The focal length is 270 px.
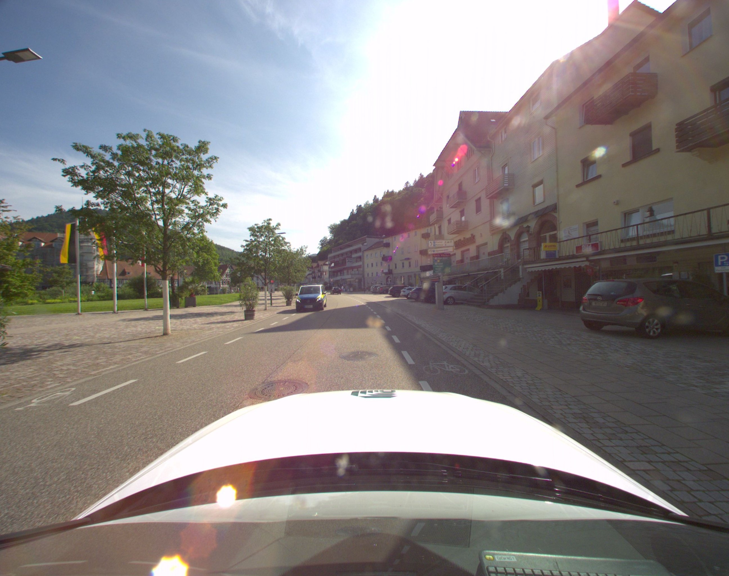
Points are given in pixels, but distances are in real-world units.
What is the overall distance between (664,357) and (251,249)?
21.1 metres

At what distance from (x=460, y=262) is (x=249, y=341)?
29.4m

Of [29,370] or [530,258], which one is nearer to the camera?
[29,370]

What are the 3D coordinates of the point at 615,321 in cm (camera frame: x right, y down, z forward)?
(663, 94, 737)

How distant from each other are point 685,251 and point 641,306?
683 centimetres

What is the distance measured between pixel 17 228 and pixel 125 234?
84.7 ft

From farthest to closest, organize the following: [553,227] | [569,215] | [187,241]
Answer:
[553,227] > [569,215] > [187,241]

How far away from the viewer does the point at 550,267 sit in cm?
1541

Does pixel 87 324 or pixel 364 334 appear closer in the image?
pixel 364 334

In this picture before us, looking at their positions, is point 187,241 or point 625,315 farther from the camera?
point 187,241

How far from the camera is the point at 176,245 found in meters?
9.77

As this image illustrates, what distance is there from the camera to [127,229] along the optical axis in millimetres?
9317

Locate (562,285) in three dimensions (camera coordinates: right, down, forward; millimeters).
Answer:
(12468, -71, 17605)

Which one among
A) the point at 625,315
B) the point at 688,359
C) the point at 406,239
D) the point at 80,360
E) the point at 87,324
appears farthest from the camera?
the point at 406,239

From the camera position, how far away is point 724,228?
999cm

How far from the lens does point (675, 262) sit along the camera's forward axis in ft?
37.6

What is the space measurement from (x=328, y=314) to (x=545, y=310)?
13.0 m

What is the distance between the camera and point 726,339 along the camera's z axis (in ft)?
23.2

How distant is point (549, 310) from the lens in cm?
1625

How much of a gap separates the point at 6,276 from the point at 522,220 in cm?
4245

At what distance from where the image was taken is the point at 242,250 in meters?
20.5

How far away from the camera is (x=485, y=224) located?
1069 inches

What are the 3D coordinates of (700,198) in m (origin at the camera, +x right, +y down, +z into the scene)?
(12.91, -3.40, 10.65)
